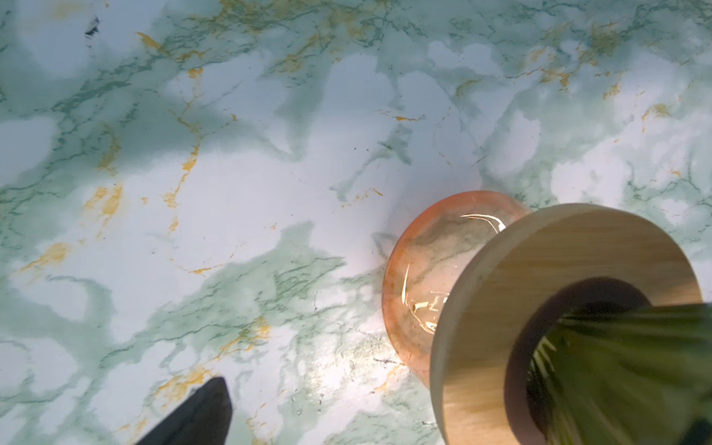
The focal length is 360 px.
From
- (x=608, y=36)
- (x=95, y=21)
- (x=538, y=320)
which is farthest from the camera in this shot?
(x=608, y=36)

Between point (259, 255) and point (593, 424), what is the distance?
15.8 cm

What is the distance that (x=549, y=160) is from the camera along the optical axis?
0.660 feet

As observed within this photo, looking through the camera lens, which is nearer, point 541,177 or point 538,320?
point 538,320

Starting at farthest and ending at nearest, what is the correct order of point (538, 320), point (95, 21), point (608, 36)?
point (608, 36)
point (95, 21)
point (538, 320)

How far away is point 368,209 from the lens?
19.6cm

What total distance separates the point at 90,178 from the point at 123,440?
0.123 meters

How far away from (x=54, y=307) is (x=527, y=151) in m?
0.250

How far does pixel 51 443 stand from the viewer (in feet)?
0.667

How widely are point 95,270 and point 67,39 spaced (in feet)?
0.319

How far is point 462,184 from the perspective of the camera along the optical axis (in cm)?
19.9

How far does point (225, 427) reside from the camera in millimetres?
104

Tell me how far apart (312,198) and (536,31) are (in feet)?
0.500

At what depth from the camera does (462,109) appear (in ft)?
0.624

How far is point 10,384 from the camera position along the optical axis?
19.6 cm

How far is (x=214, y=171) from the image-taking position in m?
0.185

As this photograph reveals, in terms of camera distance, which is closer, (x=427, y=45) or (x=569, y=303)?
(x=569, y=303)

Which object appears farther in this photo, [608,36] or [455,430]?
[608,36]

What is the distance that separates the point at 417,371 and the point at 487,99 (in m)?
0.154

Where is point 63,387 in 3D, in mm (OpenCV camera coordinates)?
(-136, 71, 199)

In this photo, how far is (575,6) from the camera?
0.607 feet

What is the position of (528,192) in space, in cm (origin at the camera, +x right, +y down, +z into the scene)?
(10.5, -1.7, 20.4)

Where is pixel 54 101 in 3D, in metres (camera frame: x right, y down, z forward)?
(-0.130, -0.051, 0.173)
